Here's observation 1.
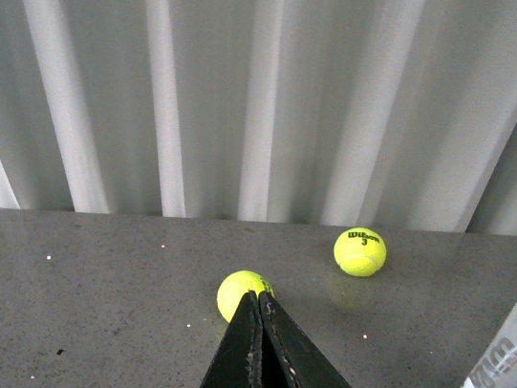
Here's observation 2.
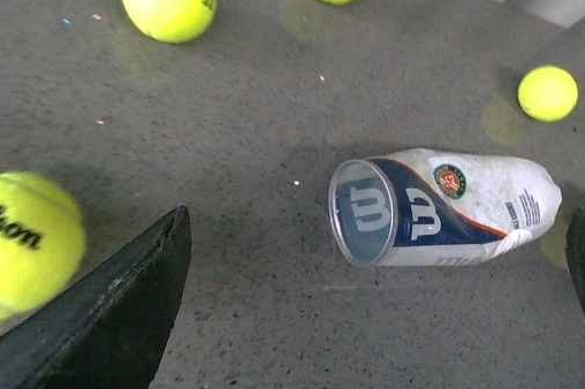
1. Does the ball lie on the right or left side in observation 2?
left
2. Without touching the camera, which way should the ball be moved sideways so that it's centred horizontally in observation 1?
left
